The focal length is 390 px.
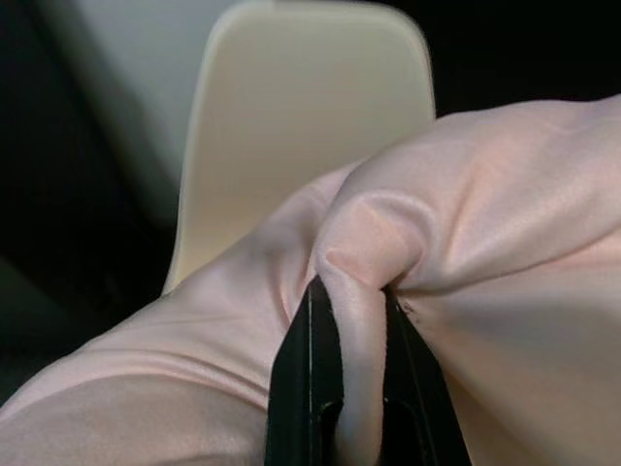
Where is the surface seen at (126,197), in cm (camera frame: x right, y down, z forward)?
(-40.0, -6.5, 85.7)

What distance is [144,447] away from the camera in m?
0.088

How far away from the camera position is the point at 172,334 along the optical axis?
0.391 ft

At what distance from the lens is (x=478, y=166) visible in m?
0.092

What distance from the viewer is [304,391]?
0.068 metres

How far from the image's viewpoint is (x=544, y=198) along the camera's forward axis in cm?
8.7

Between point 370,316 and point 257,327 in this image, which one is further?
point 257,327

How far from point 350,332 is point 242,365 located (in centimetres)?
4.3

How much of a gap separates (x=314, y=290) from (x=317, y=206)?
0.157ft

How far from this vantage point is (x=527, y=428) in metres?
0.079

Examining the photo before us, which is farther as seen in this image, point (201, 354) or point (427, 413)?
point (201, 354)

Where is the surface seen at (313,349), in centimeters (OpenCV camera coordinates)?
(0.1, 2.3, 7.4)

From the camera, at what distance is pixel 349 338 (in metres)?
0.074

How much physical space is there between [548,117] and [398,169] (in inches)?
1.62

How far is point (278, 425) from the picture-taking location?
65 mm

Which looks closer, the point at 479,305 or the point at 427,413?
the point at 427,413

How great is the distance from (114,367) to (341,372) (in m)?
0.072

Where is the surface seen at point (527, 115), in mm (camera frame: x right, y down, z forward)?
(54, -28, 98)

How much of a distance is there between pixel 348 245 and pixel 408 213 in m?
0.015

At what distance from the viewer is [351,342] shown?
0.073 m

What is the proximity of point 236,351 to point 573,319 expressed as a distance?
8.1 centimetres
